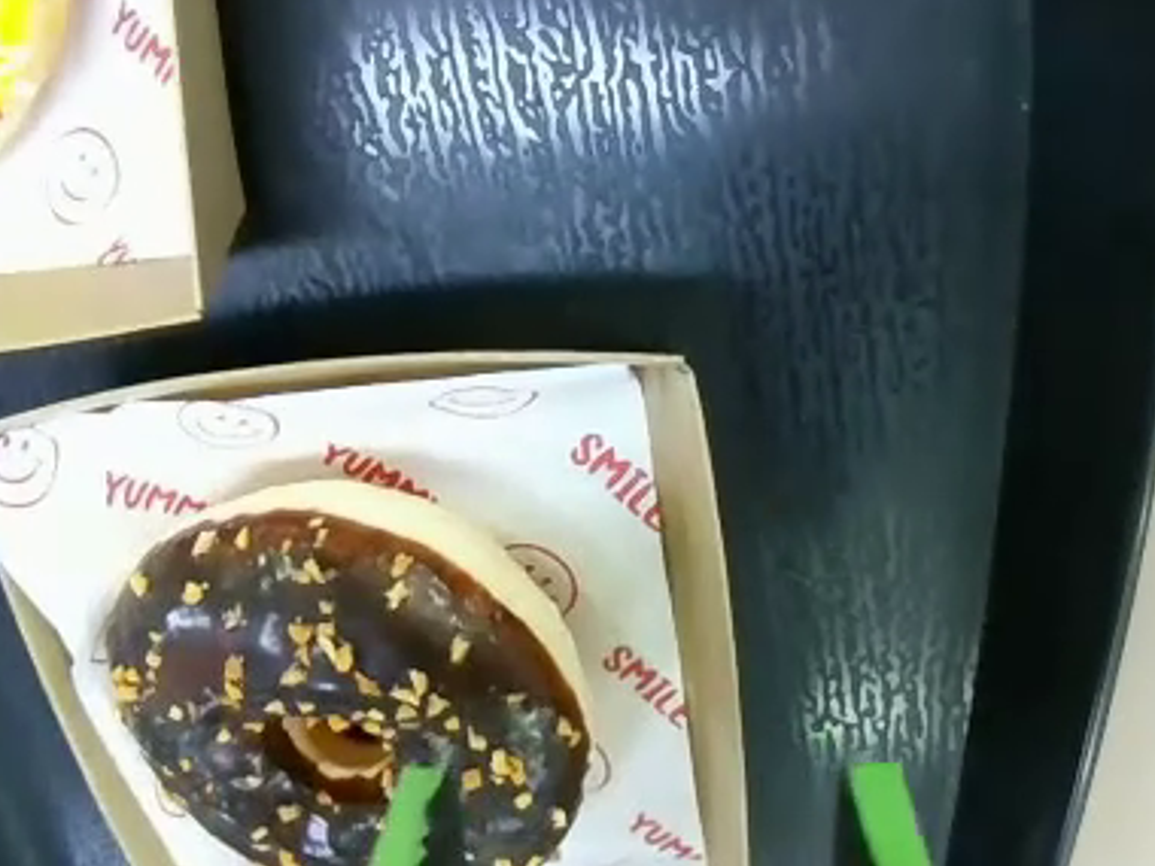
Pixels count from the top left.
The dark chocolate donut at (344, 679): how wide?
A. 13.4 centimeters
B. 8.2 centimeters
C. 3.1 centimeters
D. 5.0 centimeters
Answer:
B. 8.2 centimeters
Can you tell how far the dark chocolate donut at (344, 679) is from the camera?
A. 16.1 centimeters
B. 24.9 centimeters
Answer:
A. 16.1 centimeters
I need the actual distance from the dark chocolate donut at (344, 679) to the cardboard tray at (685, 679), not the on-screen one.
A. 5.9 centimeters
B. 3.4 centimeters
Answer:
A. 5.9 centimeters
